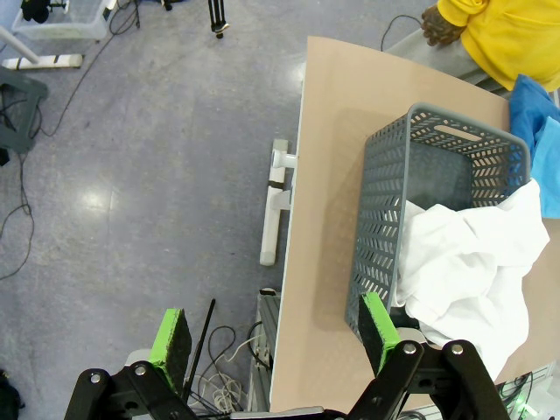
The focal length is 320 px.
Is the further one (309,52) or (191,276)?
(191,276)

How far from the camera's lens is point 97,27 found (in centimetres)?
105.7

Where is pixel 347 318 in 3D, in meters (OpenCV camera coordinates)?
(0.096, 0.147, 0.421)

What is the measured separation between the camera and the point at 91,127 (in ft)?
3.833

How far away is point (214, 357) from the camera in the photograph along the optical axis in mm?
1288

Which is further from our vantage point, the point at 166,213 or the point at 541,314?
the point at 166,213

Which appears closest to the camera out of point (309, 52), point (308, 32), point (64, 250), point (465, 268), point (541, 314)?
point (465, 268)

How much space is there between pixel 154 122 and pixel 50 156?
52.7 cm

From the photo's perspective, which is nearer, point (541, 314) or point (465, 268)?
point (465, 268)

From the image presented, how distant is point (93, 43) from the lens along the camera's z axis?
1.146m

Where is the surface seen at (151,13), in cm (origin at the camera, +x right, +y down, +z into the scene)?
(-59.4, -92.7, 118.2)

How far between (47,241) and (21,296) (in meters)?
0.351

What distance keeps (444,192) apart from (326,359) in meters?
0.312

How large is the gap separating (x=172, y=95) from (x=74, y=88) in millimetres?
490

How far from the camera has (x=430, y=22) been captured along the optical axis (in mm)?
577

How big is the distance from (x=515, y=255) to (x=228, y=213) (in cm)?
107.6

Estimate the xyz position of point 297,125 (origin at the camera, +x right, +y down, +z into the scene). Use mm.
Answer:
(74, -369, 1302)

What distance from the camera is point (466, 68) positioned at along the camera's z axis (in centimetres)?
63.4

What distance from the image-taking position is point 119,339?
121.9cm

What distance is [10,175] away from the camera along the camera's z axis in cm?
110.7

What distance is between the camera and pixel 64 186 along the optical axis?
1.159 metres

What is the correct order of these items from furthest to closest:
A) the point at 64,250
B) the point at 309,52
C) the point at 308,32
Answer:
the point at 308,32 > the point at 64,250 > the point at 309,52

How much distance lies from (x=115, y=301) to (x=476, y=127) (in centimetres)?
139.0
